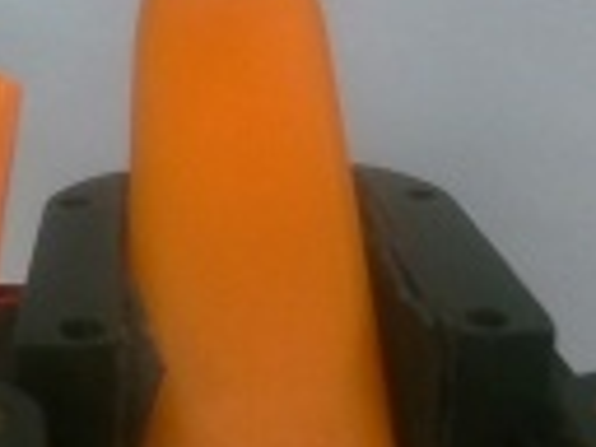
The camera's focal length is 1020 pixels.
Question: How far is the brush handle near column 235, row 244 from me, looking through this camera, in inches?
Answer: The brush handle near column 235, row 244 sits about 3.6 in away.

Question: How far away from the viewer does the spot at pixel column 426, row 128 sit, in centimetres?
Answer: Approximately 19.0 cm.

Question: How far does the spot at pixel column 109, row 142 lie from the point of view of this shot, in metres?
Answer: Close to 0.182 m.

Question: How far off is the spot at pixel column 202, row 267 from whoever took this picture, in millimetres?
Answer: 90 mm from the camera.

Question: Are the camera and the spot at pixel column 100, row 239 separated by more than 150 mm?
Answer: No.

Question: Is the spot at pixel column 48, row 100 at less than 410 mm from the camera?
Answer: Yes.

